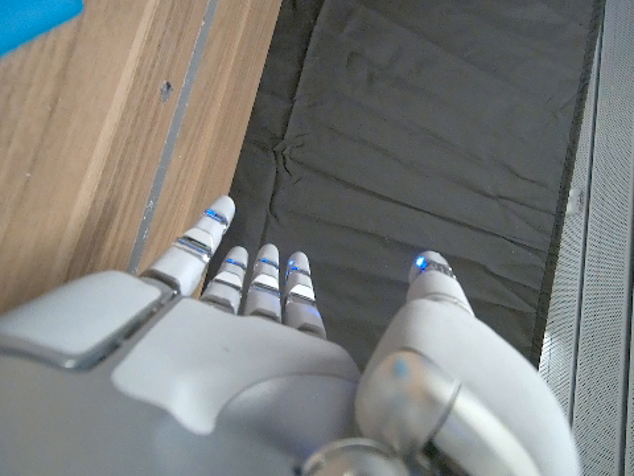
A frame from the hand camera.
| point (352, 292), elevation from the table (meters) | 0.29 |
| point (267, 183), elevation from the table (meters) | 0.05 |
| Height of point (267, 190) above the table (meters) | 0.05 |
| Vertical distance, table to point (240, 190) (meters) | 0.00 |
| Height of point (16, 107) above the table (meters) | 0.00 |
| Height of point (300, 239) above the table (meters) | 0.14 |
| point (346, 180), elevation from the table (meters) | 0.21 |
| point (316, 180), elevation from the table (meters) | 0.15 |
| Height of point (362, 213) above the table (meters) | 0.27 |
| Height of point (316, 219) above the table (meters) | 0.17 |
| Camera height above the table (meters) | 0.12 |
